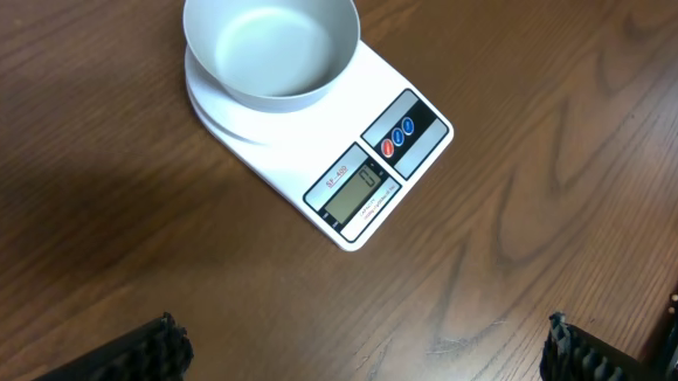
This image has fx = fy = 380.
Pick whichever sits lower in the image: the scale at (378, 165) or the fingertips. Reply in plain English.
In the image, the fingertips appear lower than the scale at (378, 165).

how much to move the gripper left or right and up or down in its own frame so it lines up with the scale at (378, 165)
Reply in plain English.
Aligning the claw with the scale at (378, 165) in the gripper's own frame takes 0.7 cm right and 3.5 cm down.

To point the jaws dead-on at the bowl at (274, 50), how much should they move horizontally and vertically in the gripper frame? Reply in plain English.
The alignment correction needed for the bowl at (274, 50) in the gripper frame is 7.7 cm left and 5.4 cm up.

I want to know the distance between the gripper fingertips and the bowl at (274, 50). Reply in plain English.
Right now, the bowl at (274, 50) is 27.5 cm from the gripper tips.

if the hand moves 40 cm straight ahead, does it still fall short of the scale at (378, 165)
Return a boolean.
False

